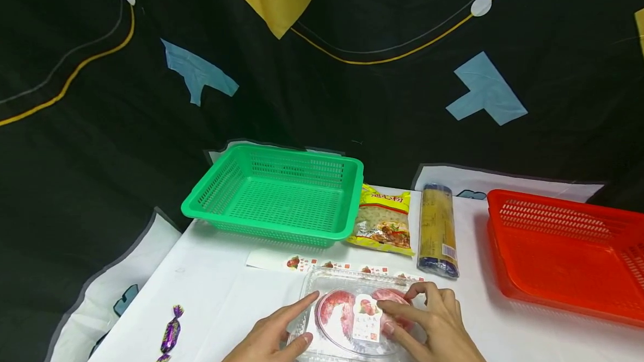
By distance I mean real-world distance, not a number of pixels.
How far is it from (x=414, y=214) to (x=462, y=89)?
334 mm

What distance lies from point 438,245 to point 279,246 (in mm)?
342

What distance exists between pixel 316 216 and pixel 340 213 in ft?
0.196

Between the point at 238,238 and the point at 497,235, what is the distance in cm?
52.9

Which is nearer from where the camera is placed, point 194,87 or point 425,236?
point 194,87

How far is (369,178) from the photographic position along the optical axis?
2.381ft

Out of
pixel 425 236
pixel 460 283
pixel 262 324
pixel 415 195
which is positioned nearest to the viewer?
pixel 262 324

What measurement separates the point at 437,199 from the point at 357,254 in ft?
0.877

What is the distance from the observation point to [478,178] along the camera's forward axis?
2.138 ft

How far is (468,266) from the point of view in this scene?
0.551 meters

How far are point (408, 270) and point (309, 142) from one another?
398mm

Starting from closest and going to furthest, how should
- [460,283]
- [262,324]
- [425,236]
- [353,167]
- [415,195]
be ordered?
1. [262,324]
2. [460,283]
3. [425,236]
4. [353,167]
5. [415,195]

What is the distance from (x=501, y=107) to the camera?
49.4cm

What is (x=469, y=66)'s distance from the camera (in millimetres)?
456

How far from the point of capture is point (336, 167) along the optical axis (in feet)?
2.232

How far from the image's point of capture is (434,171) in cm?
67.0

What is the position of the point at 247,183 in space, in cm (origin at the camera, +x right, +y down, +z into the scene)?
(-20.1, 0.7, 72.4)

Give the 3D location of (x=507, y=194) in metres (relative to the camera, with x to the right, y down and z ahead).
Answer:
(0.411, 0.034, 0.571)

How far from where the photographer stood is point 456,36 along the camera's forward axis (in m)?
0.422

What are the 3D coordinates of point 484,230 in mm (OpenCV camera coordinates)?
(386, 132, 616)

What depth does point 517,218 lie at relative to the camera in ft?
2.012

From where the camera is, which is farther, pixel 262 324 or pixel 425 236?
pixel 425 236

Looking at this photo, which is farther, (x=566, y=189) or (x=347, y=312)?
(x=566, y=189)
